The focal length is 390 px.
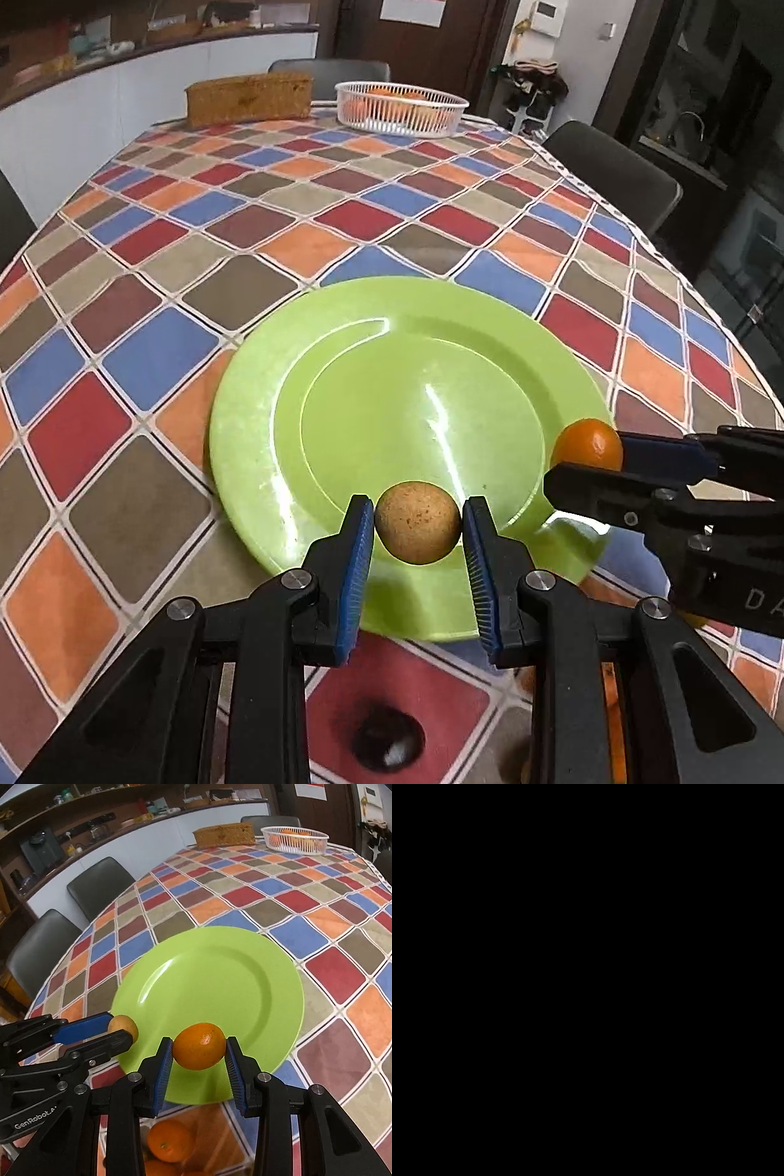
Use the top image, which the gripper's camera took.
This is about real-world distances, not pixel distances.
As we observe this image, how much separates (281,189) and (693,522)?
1.476 ft

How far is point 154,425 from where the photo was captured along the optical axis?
188mm

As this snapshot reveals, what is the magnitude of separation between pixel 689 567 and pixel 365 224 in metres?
0.355

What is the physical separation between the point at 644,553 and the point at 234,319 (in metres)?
0.294

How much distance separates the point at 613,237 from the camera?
44.6cm

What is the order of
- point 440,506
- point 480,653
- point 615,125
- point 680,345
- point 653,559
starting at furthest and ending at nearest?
point 615,125, point 680,345, point 653,559, point 480,653, point 440,506

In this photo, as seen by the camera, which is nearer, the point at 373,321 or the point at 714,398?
the point at 373,321

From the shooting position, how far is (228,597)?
0.142m

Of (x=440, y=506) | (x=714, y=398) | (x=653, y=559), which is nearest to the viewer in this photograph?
(x=440, y=506)

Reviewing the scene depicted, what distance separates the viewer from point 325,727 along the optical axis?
0.368ft

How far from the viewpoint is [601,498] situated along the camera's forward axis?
113mm

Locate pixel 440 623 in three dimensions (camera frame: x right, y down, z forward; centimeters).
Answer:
(1.8, 8.9, 13.1)

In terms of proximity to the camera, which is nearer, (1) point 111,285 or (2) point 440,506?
(2) point 440,506

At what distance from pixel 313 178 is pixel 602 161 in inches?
21.10

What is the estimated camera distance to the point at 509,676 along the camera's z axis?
0.433ft

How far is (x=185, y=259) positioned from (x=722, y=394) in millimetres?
505

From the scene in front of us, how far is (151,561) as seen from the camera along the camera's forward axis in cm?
14.4

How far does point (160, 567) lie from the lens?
0.471 feet

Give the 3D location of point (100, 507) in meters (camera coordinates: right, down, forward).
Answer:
(-0.152, 0.057, 0.154)

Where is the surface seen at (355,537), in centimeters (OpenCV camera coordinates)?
(-1.0, 3.7, 9.5)

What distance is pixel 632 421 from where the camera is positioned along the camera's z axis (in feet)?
0.771

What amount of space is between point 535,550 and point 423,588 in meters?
0.055
